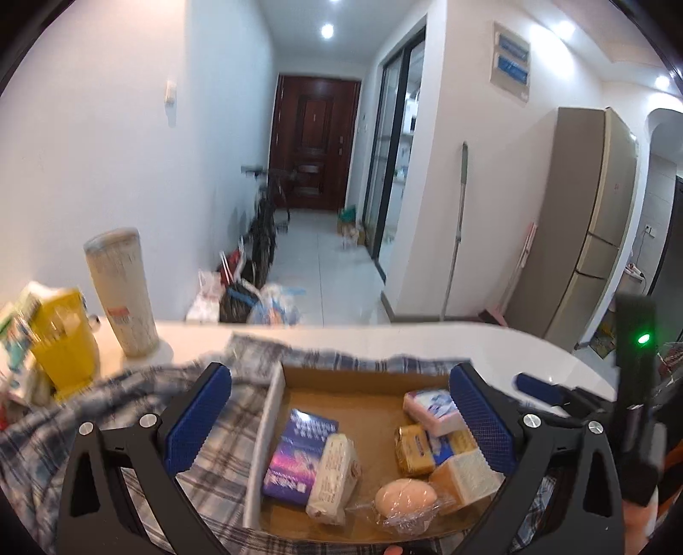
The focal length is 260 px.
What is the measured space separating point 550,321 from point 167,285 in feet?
7.346

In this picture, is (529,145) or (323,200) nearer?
(529,145)

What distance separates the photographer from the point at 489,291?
166.9cm

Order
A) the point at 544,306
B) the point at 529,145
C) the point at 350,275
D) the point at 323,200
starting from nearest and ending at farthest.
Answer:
the point at 529,145 → the point at 544,306 → the point at 350,275 → the point at 323,200

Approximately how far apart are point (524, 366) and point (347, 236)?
2.635 meters

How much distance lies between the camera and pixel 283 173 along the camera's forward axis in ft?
5.613

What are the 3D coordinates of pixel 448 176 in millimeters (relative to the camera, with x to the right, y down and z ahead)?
(589, -615, 1263)

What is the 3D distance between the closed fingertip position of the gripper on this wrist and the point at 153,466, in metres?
0.101

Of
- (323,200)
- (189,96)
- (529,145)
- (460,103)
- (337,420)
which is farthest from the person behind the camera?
(323,200)

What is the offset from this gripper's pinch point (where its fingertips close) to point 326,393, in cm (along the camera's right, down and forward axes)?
(-1.7, 8.9, 16.0)

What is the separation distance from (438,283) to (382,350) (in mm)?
1329

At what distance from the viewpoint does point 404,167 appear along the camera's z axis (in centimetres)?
221.0

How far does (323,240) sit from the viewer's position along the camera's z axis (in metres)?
2.984

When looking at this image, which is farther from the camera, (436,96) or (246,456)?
(436,96)

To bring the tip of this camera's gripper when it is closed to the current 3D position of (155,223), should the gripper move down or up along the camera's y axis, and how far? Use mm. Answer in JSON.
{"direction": "up", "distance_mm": 314}

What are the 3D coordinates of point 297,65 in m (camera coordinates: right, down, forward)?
(-0.633, -3.254, 2.769)

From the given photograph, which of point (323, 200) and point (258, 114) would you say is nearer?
point (258, 114)

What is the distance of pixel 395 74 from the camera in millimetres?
1923

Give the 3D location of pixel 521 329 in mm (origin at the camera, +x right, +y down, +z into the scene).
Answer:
(1319, 305, 1580)

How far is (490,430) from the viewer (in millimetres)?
69

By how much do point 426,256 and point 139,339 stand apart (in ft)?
4.809

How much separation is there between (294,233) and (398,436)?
3.038 metres

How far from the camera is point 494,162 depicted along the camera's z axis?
123.0 centimetres

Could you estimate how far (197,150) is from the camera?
3.884ft

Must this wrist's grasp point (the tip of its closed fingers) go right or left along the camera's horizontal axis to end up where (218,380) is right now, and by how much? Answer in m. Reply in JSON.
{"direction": "left", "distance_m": 0.050}

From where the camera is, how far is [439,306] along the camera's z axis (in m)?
1.689
